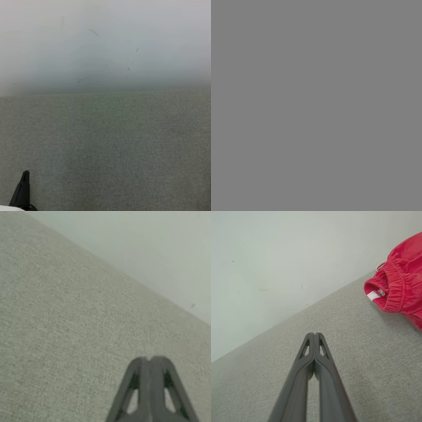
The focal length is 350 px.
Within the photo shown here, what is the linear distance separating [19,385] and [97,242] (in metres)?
0.429

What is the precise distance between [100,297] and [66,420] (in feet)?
0.416

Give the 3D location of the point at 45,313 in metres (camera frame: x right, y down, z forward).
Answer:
(-0.041, -0.002, 0.245)

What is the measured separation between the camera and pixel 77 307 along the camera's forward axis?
26.7 cm

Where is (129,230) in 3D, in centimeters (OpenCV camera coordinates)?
(3.9, -14.1, 57.2)

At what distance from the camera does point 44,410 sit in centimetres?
19.0

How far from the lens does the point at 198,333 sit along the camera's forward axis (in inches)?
13.55

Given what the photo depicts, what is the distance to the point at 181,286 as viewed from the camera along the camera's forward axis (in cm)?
62.5

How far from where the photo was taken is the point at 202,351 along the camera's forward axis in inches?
12.38

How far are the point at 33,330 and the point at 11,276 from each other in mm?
53

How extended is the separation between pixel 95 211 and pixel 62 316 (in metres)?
0.349

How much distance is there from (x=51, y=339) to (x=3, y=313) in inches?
1.32

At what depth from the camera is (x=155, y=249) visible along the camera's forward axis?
58.8cm

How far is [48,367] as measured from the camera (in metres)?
0.212

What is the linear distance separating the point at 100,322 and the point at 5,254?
90 millimetres

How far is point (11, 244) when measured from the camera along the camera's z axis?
0.962ft

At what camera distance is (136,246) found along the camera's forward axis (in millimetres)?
588

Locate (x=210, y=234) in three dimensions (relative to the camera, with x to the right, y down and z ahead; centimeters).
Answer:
(17.3, -13.5, 56.3)
